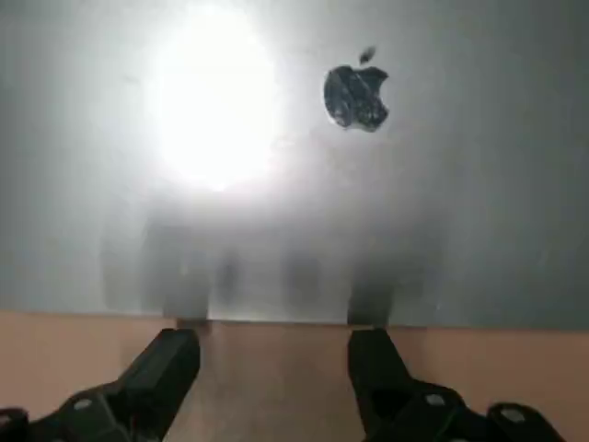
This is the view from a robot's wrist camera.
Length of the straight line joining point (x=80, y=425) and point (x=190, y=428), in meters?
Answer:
0.100 m.
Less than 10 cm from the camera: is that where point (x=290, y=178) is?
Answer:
No.
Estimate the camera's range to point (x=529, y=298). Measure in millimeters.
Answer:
176 mm.
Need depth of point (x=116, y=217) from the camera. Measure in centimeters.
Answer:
15.8 cm.
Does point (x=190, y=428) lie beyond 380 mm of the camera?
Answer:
No.
